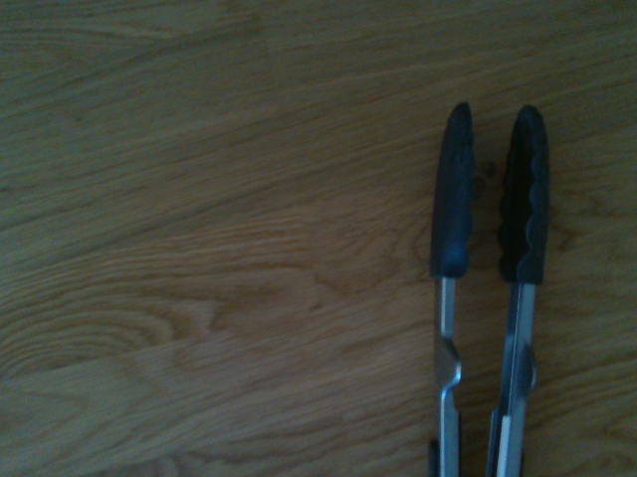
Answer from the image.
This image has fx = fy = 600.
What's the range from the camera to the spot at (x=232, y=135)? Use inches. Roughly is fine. 12 in.
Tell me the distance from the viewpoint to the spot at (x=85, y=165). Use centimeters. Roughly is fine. 31 cm.
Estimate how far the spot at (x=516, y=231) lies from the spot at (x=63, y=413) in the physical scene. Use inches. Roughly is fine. 9 in.
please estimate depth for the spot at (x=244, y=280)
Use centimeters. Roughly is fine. 30 cm.
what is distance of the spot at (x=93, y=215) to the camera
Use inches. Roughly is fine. 12 in.
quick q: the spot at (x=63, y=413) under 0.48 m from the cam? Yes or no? Yes.
